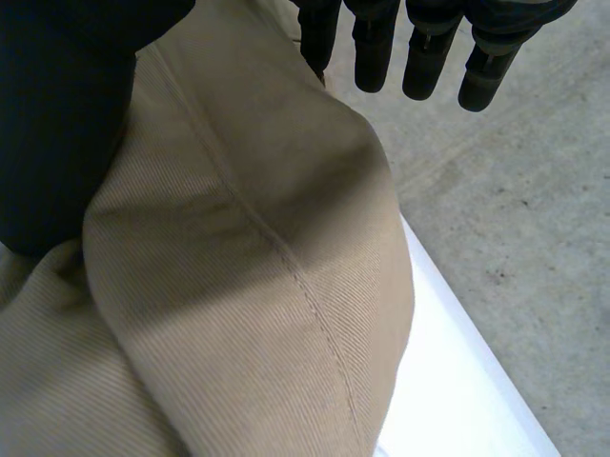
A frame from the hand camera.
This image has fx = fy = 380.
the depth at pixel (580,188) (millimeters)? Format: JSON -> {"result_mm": 544}
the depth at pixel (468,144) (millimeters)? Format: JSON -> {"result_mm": 627}
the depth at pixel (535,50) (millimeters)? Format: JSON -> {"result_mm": 590}
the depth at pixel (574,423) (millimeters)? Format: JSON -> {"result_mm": 523}
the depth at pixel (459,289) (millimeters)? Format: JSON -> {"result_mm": 611}
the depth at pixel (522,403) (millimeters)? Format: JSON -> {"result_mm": 526}
